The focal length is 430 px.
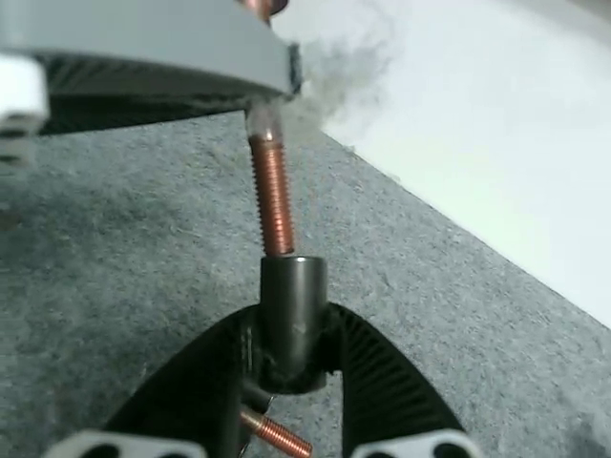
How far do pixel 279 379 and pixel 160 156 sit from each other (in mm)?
293

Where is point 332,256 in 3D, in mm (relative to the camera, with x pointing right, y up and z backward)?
(12, -21, -340)

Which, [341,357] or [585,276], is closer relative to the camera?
[341,357]

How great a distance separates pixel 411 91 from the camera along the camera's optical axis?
0.450 meters

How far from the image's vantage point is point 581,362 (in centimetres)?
35.6

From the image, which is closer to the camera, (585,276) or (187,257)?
(187,257)

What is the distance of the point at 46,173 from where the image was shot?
0.292 m

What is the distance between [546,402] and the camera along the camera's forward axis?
0.302 m

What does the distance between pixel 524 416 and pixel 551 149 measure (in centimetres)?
24.0

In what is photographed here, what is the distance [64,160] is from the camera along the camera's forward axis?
1.012ft

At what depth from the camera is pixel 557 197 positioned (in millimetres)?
407

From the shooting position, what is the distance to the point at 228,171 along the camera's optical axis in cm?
37.8

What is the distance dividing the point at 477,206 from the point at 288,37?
29.3cm

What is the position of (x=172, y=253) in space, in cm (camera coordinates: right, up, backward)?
(-9.3, -1.5, -27.7)

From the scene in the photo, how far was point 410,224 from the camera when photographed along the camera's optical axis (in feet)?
1.399

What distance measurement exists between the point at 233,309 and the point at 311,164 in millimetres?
223

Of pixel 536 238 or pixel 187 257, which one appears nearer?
pixel 187 257
